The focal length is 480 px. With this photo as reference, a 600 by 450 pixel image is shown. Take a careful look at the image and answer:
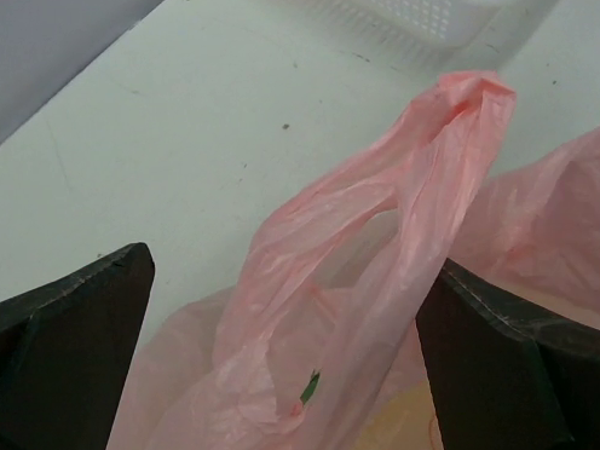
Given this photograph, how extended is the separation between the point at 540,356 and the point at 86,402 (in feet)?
0.31

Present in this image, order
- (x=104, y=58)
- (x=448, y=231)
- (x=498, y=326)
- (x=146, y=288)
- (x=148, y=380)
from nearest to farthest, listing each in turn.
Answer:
(x=498, y=326) → (x=448, y=231) → (x=146, y=288) → (x=148, y=380) → (x=104, y=58)

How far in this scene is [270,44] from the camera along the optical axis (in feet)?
1.62

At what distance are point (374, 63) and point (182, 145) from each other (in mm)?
210

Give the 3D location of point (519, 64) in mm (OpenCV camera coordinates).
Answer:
(221, -161, 470)

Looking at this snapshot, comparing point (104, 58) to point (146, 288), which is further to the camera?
point (104, 58)

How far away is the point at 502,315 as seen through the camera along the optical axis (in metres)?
0.09

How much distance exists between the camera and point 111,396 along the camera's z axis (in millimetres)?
125

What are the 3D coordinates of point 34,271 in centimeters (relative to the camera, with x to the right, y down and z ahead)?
(-23.5, 4.1, 41.7)

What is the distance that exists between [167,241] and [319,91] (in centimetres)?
20.7

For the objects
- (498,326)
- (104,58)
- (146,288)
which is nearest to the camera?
(498,326)

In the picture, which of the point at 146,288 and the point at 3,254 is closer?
the point at 146,288

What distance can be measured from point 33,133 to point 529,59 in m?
0.51

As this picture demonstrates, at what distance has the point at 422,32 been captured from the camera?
0.47 metres

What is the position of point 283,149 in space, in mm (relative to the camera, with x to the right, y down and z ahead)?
(-16, -72, 448)

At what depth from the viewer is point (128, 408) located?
0.36 meters

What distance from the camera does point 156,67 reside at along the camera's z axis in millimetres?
490

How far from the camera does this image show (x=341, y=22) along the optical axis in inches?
19.63

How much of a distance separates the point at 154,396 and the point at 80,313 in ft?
0.95

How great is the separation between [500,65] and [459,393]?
0.44m

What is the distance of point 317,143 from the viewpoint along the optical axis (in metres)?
0.45

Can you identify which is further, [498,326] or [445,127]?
[445,127]

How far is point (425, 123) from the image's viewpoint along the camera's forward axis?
0.14 meters
